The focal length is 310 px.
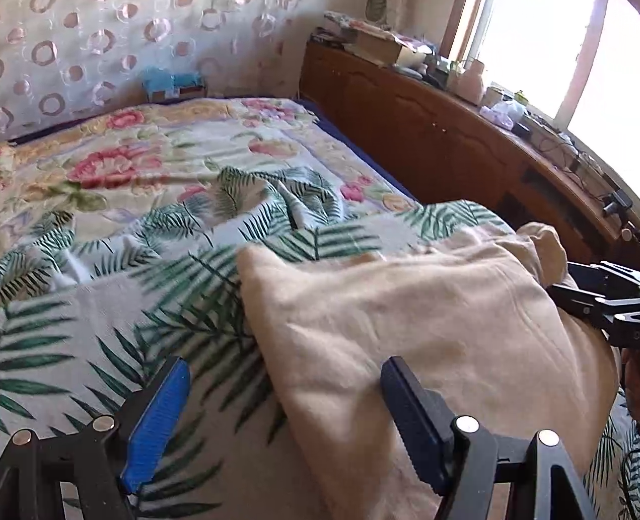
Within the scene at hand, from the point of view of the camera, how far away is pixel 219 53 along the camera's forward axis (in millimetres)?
1445

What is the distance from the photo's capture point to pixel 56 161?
0.628 metres

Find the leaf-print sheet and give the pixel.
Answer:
(14,348)

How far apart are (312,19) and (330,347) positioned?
2149 millimetres

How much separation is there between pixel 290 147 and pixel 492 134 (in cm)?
82.7

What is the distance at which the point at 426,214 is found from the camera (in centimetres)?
26.8

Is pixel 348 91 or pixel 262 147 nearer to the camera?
pixel 262 147

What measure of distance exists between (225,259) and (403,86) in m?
1.500

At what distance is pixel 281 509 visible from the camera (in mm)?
94

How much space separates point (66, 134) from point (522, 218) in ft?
5.572

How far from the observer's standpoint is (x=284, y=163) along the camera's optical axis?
821 mm

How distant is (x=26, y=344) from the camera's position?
0.102 metres

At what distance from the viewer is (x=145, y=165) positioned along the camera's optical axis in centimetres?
68.2

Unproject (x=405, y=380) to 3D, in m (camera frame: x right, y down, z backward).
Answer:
(0.029, 0.039, -0.094)

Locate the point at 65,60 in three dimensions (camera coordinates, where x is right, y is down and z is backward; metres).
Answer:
(-1.239, -1.079, -0.928)

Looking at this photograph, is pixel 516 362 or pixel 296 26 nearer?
pixel 516 362

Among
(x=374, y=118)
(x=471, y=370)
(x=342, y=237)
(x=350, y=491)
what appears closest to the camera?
(x=350, y=491)

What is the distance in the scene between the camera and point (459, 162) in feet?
3.991
